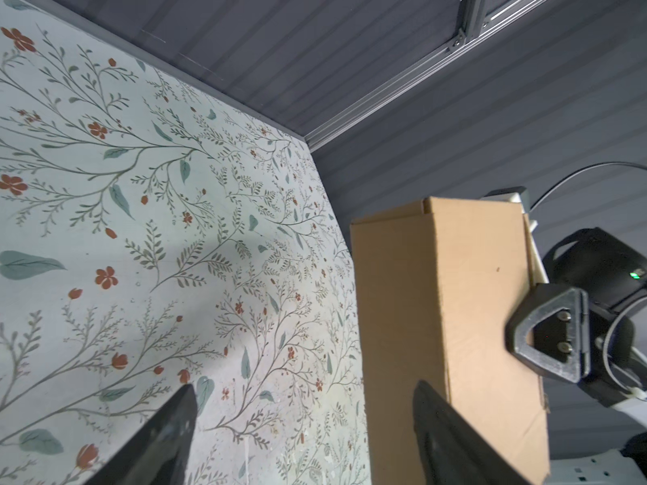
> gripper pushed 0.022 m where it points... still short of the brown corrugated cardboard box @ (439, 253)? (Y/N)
Y.
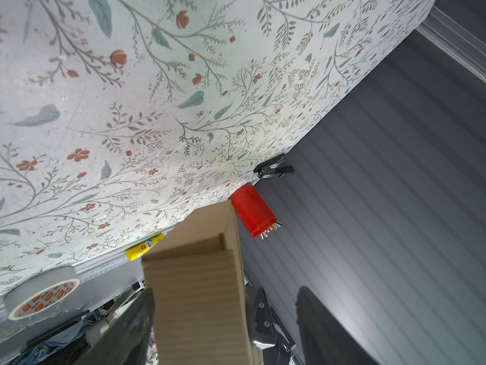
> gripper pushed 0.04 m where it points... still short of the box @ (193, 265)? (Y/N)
N.
